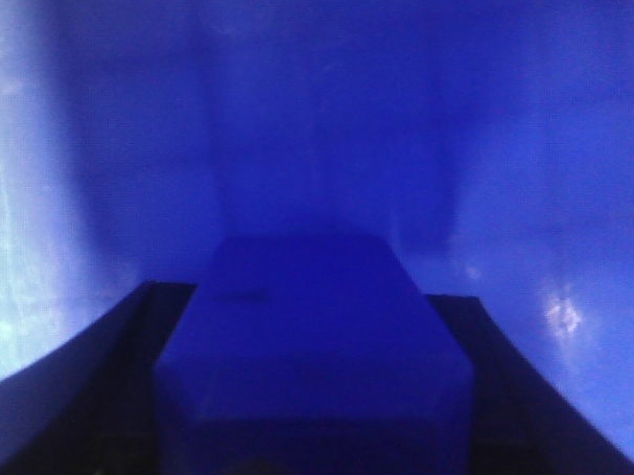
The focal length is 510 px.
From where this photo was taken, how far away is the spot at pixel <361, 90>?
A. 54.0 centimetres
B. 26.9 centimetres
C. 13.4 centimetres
C
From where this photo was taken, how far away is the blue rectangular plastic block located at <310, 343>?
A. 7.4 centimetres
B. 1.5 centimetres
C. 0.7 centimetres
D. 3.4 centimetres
A
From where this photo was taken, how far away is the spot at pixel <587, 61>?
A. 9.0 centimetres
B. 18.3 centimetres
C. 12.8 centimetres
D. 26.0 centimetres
C
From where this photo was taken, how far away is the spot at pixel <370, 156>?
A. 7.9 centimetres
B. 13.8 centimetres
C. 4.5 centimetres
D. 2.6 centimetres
B
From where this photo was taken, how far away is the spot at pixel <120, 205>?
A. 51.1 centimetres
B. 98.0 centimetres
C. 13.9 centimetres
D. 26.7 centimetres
C
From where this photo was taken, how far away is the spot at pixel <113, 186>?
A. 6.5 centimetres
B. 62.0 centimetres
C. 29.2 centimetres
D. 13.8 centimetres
D
